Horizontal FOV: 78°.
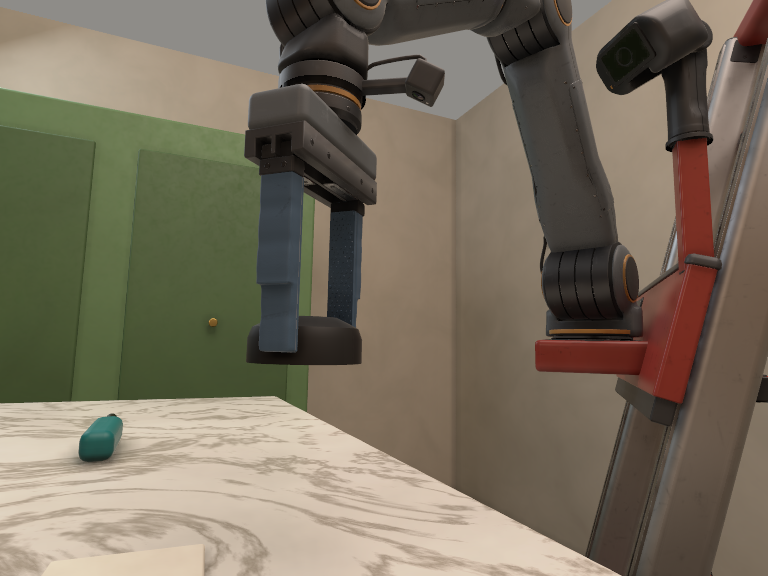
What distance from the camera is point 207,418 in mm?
1068

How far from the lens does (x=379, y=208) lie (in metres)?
3.010

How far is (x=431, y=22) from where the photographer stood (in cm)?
46.6

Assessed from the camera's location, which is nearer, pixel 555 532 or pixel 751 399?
pixel 751 399

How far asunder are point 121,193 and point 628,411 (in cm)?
190.9

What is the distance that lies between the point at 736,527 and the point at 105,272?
240.9cm

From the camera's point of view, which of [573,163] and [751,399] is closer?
[751,399]

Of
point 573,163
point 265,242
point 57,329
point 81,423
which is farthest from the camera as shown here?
point 57,329

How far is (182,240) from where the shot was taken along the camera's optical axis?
1958mm

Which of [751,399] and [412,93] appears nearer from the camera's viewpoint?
[412,93]

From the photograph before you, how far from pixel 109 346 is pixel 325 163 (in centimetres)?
182.7

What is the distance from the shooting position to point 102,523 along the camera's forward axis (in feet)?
1.465

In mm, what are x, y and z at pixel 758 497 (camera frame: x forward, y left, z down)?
(1502, -1187, 664)

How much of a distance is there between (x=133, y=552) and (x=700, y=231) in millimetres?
670

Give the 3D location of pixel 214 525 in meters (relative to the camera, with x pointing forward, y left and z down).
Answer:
(0.447, 0.160, 0.224)

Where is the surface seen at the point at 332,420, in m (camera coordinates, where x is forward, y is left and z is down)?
(2.745, 0.298, 0.768)

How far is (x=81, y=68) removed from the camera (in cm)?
239.5

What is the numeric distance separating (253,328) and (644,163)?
2.061 m

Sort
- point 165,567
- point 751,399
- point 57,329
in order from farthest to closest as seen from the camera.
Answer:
point 57,329
point 751,399
point 165,567

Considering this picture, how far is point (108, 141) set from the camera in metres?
1.891

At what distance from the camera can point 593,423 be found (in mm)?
2096

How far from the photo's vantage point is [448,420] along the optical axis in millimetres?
3061

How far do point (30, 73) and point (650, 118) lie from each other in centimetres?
285.3
